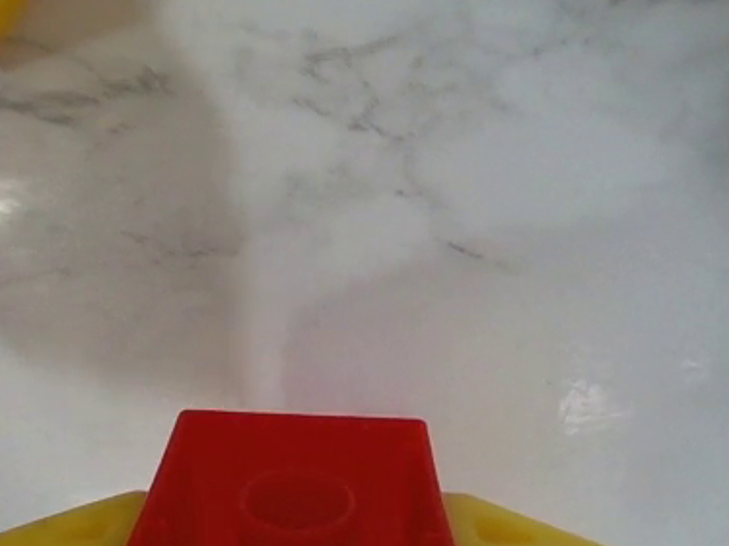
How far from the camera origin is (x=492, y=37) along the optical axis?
102 millimetres

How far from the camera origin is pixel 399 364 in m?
0.114

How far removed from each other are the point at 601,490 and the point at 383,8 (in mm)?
76

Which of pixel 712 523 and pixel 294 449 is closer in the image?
pixel 294 449

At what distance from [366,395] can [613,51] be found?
58mm

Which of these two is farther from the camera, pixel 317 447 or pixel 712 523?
pixel 712 523

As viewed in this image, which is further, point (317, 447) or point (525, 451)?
point (525, 451)

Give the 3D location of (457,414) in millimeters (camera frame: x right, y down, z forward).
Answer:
(13, 21, 115)

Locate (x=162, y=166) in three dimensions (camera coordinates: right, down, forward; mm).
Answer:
(-29, -15, 107)

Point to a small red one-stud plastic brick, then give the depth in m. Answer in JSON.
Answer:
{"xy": [292, 519], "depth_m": 0.084}

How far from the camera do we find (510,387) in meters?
0.114

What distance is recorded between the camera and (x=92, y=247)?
0.363 feet

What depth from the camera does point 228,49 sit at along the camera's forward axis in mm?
103

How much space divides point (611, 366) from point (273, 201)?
53 mm

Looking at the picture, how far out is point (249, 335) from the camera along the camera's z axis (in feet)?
0.371

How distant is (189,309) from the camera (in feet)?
0.369

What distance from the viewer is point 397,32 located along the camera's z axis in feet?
0.335

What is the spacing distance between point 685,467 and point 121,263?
0.087 meters
